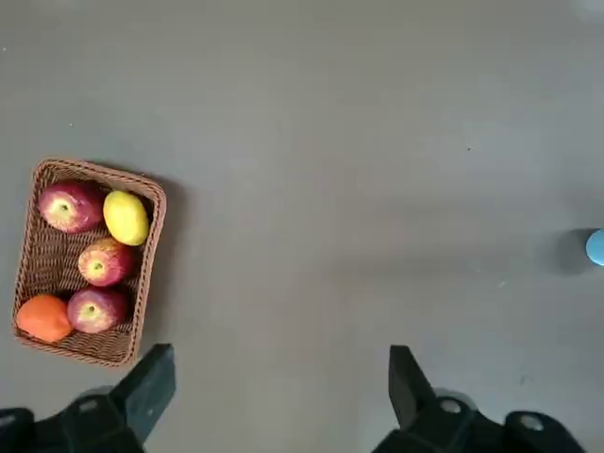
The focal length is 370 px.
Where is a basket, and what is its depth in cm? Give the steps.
Location: (51, 252)
Edges: (67, 356), (104, 167)
Size in pixels = sqrt((104 - 67)^2 + (356 - 167)^2) = 193 px
True size ≈ 30.1 cm
Depth = focal length * true size / size in pixels = 370 * 30.1 / 193 = 57.7 cm
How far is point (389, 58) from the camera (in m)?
0.55
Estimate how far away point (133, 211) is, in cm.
53.5
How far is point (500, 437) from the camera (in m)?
0.09
